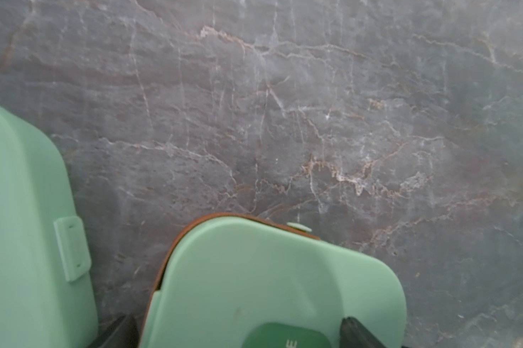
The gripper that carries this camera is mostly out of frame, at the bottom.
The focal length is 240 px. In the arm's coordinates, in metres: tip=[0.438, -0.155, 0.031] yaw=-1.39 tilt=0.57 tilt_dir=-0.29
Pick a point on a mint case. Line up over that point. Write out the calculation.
Mint case: pixel (261, 278)
Where the gripper would land: (235, 331)
Error right in the image: about 0.007 m
Error up in the image: about 0.022 m
Image right, in the arm's axes = (cos(yaw), sin(yaw)) = (cos(-1.39), sin(-1.39)) = (0.180, -0.984)
Image up, in the arm's axes = (-sin(yaw), cos(yaw)) = (0.984, 0.180)
Move = error right * image right + error up * image up = 0.007 * (0.180, -0.984) + 0.022 * (0.984, 0.180) = (0.023, -0.003) m
New position = tip + move = (0.438, -0.155) + (0.023, -0.003) = (0.461, -0.158) m
Length of the move = sqrt(0.023^2 + (-0.003)^2) = 0.023 m
Already lined up (within 0.02 m)? 0.023 >= 0.02, so no
